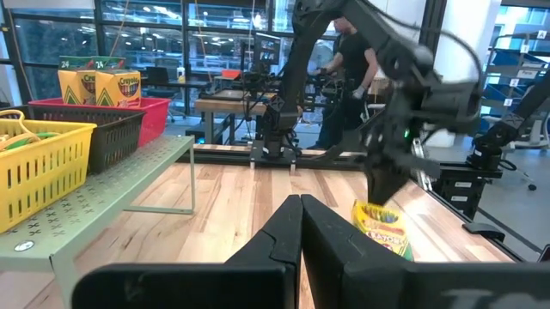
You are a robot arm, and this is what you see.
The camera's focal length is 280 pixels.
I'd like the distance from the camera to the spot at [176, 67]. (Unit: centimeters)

358.7 cm

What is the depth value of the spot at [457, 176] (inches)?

30.6 in

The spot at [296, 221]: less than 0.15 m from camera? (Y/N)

Y

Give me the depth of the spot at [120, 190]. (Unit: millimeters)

260 mm

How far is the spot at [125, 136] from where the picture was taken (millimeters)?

324 mm

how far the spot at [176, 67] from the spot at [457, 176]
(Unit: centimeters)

355.8 cm

